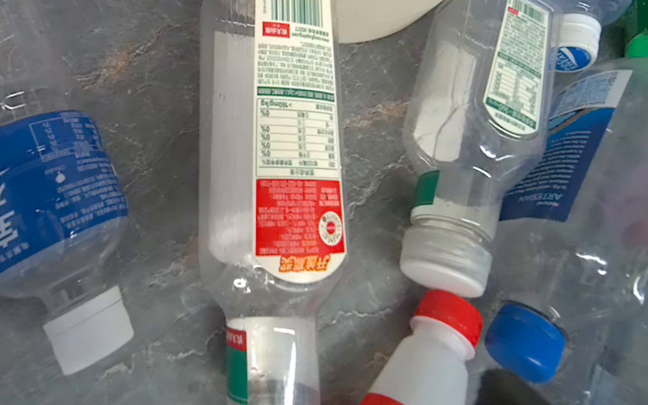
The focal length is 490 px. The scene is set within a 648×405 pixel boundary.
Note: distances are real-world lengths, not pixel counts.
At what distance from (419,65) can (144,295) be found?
20.4 centimetres

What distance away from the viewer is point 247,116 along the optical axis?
0.202m

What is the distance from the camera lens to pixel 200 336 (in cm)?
24.6

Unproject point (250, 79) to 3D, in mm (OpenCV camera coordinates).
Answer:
(-31, -49, 203)

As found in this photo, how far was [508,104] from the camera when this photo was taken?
270 mm

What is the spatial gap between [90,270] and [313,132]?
10.6 centimetres

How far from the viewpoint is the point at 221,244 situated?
0.205 m

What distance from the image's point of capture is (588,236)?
27.4cm

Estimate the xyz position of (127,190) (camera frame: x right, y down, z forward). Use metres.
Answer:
(-0.100, -0.005, 0.238)

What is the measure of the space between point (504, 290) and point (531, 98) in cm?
9.5

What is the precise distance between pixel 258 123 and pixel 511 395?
134 mm

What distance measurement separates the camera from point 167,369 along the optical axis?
0.237 metres

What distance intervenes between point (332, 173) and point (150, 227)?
96 mm

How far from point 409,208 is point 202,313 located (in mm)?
133

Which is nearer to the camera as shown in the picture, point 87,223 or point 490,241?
point 87,223

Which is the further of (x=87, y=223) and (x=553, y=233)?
(x=553, y=233)

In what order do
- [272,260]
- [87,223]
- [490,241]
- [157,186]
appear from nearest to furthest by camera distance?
1. [87,223]
2. [272,260]
3. [157,186]
4. [490,241]

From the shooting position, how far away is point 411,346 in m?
0.272

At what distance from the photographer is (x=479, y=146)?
269 millimetres

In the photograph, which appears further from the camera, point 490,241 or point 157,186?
point 490,241

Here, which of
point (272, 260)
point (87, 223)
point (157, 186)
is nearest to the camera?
point (87, 223)

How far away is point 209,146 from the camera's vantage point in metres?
0.212

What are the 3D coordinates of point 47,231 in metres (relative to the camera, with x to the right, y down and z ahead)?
(-0.099, 0.010, 0.165)
